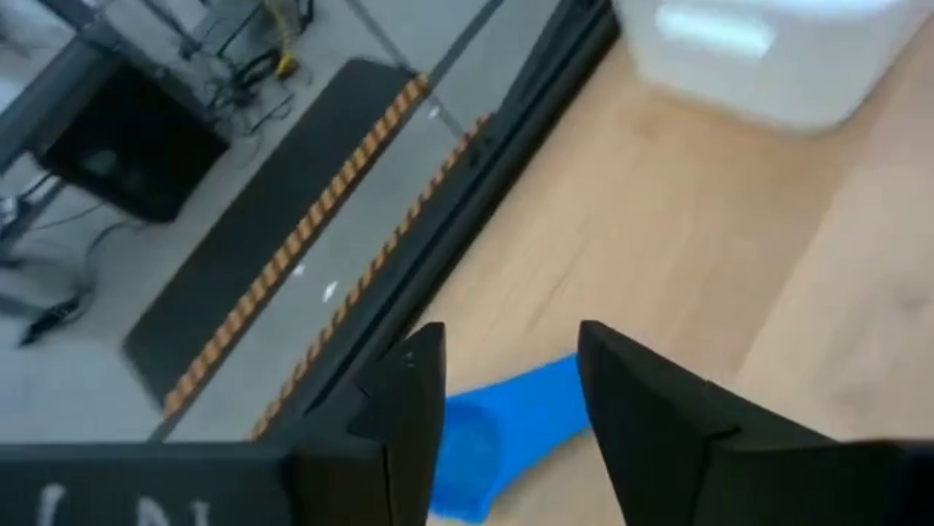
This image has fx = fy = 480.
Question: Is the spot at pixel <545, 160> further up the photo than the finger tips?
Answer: yes

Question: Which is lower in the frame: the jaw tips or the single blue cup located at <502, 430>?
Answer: the single blue cup located at <502, 430>

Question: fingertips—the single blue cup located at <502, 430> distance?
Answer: 0.127 metres

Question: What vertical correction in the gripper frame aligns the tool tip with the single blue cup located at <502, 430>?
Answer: down by 0.092 metres

